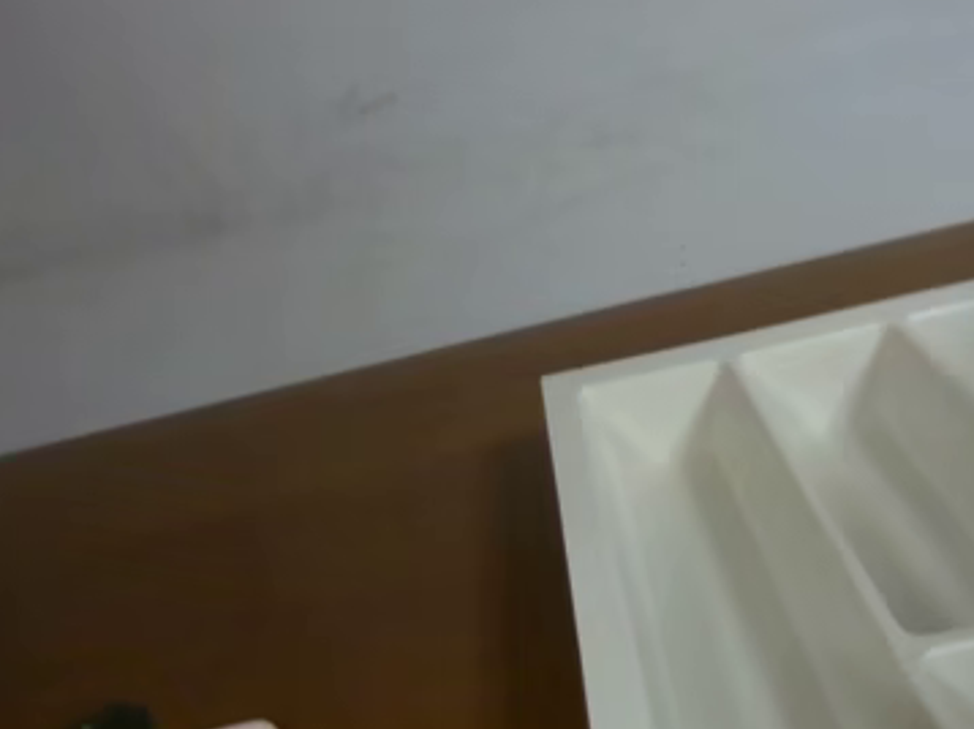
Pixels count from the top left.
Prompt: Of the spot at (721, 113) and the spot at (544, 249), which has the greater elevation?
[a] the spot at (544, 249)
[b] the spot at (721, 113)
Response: b

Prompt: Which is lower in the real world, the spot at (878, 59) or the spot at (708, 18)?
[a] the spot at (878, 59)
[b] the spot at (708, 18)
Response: a

